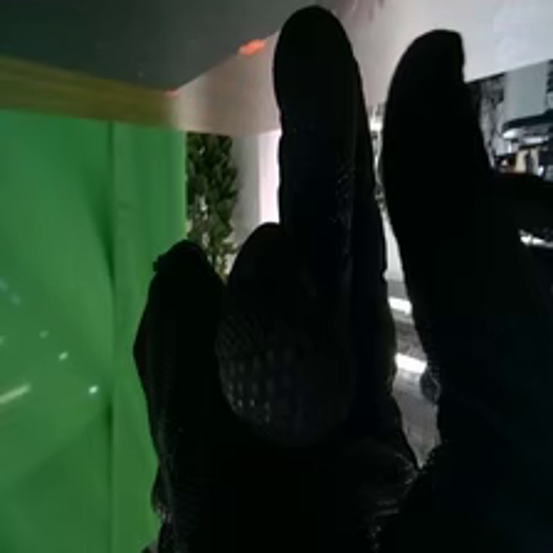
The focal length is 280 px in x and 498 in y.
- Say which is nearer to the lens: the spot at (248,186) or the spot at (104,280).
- the spot at (104,280)
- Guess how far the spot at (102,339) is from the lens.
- 1151 mm
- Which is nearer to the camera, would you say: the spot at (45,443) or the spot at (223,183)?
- the spot at (45,443)
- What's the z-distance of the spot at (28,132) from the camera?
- 947 mm
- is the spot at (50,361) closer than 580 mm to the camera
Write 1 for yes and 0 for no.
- 0
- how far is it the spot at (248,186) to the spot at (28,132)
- 1775 mm
